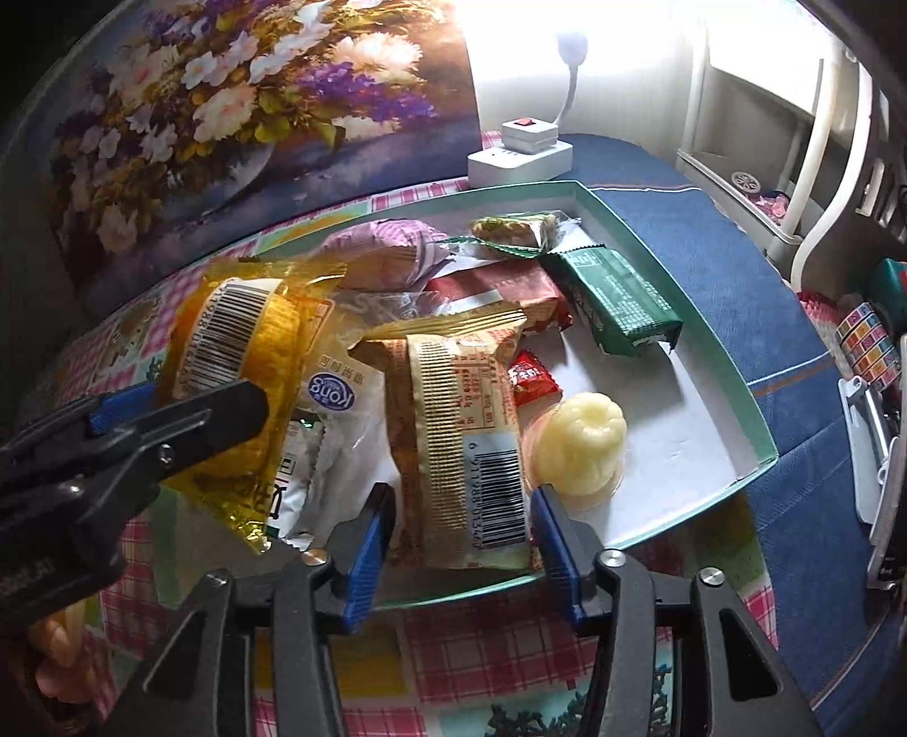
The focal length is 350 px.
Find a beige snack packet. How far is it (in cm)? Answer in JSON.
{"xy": [452, 413], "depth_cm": 10.6}
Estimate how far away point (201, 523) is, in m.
0.145
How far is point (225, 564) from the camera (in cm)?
13.5
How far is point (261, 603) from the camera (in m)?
0.061
